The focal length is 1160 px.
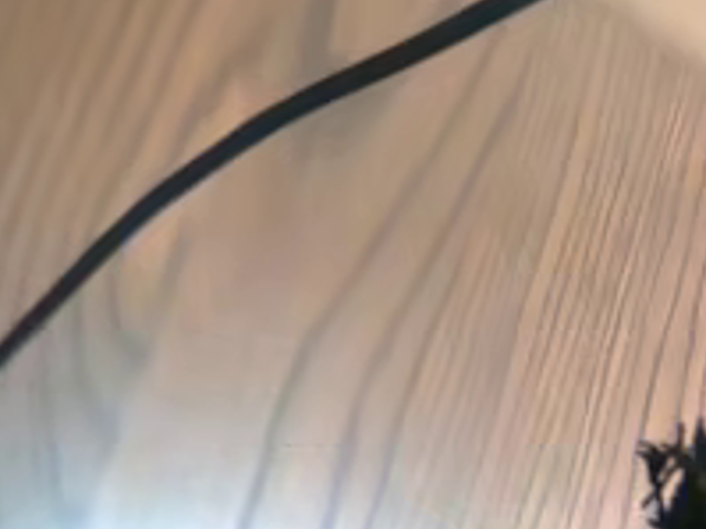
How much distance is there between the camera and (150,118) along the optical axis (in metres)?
0.360

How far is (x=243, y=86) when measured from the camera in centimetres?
37.7

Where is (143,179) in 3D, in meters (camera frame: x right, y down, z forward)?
(-0.065, -0.026, 0.358)

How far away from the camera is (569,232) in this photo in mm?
448

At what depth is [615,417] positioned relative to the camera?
458 mm

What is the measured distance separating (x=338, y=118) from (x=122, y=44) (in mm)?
81

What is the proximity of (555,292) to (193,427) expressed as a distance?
0.148 meters

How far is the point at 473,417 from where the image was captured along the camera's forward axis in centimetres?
42.4

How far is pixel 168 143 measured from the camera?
0.363 metres

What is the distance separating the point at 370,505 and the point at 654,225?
0.156 meters

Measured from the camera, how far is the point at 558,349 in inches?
17.49

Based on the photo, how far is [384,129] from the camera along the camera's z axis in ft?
1.333

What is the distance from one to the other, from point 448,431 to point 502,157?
98mm

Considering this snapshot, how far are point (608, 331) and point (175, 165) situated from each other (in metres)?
0.180

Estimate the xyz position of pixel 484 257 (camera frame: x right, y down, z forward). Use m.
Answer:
(0.043, -0.003, 0.428)

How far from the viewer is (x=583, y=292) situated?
45.1 cm

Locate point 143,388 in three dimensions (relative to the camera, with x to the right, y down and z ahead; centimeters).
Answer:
(-6.5, 3.9, 35.7)
